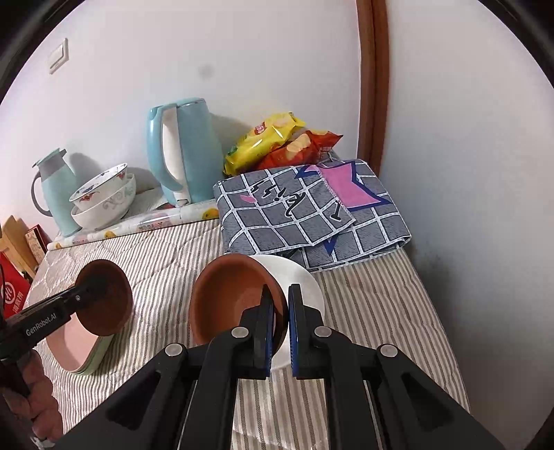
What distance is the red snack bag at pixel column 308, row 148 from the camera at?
12.9 inches.

